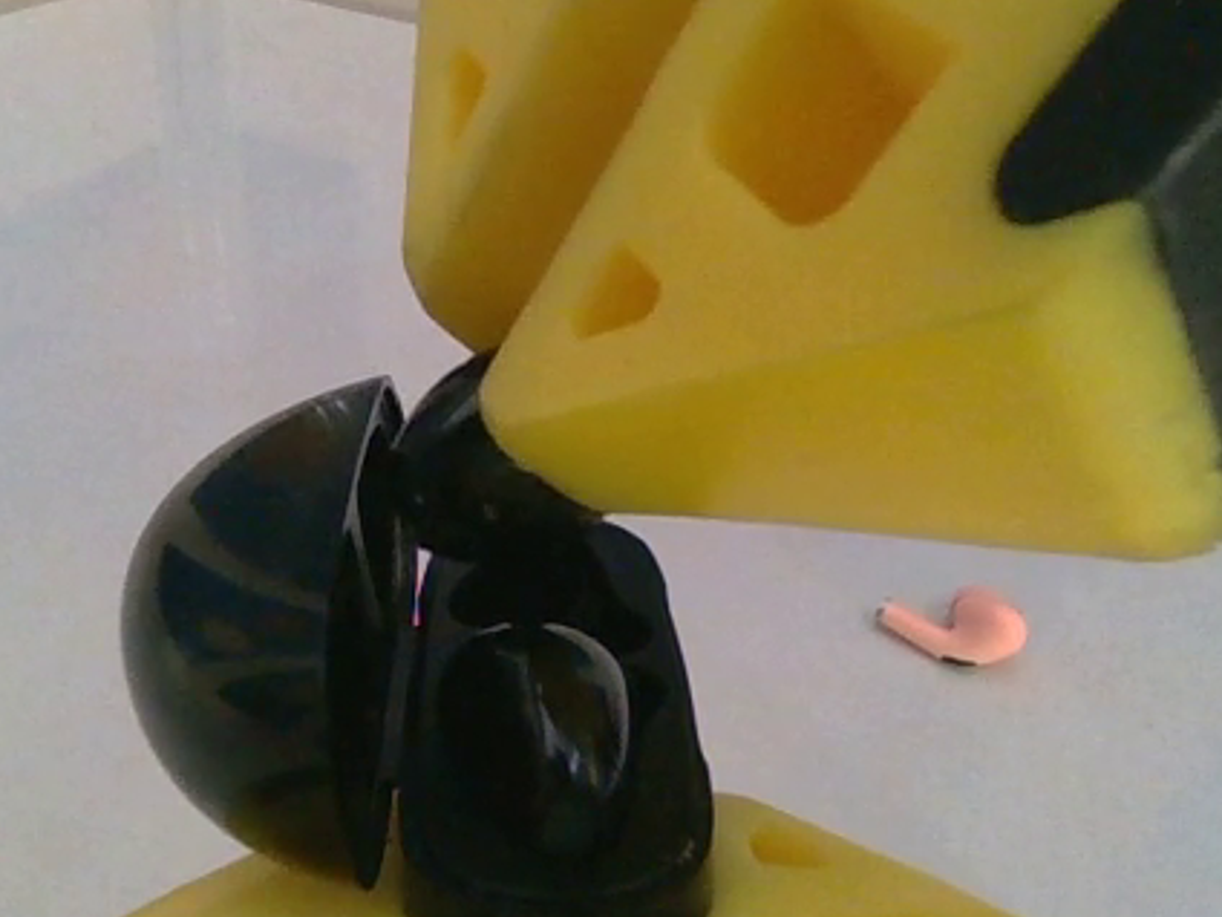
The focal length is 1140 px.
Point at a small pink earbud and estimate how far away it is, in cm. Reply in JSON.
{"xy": [987, 632], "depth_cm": 25.7}
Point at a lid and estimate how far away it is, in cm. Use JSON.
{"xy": [269, 583], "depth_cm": 6.6}
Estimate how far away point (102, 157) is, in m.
0.450
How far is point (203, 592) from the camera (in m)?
0.067
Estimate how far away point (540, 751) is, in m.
0.066
